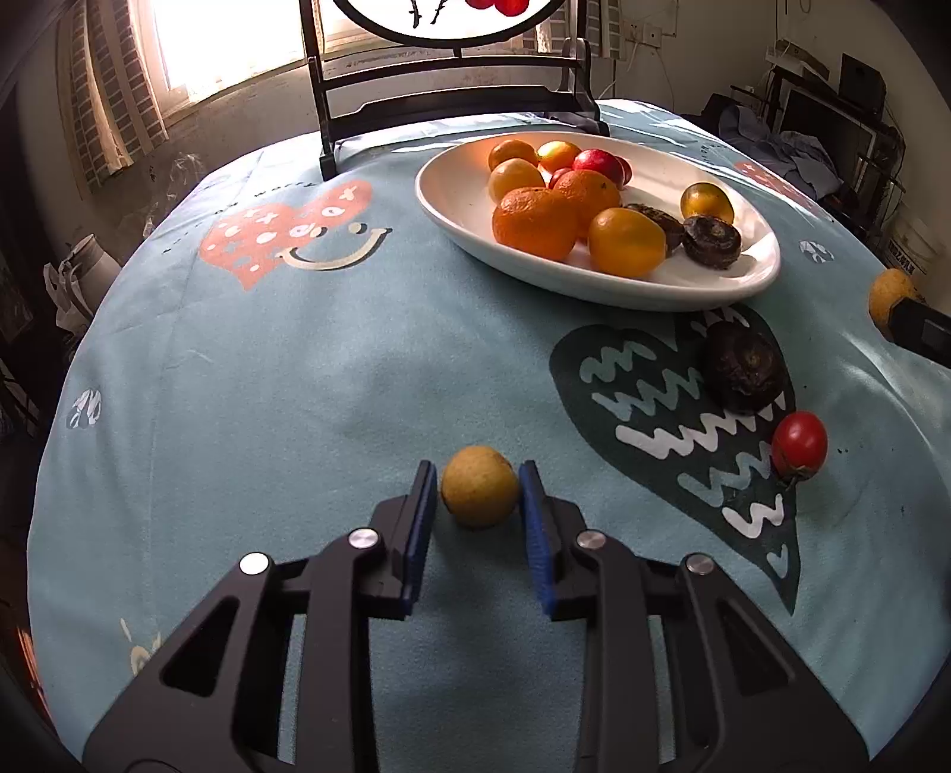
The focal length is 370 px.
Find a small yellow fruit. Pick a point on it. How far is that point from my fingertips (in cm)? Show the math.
Where the fingertips would meet: at (474, 472), depth ≈ 13.1 cm
Small yellow fruit: at (480, 495), depth ≈ 10.7 cm
Forward = object depth - fingertip depth = 10.7 - 13.1 = -2.4 cm
Right of the fingertips ≈ 0.2 cm
Down from the fingertips ≈ 0.1 cm
Distance = √(forward² + right² + down²) = √((-2.4)² + 0.2² + 0.1²) = 2.4 cm
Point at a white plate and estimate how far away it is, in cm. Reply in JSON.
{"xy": [457, 197], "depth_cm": 24.0}
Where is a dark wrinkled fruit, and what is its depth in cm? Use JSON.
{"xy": [745, 369], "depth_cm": 13.1}
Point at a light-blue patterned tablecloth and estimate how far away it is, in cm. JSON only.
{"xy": [267, 380], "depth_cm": 15.5}
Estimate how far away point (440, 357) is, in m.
0.161
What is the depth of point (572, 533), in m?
0.085
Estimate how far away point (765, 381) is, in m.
0.127
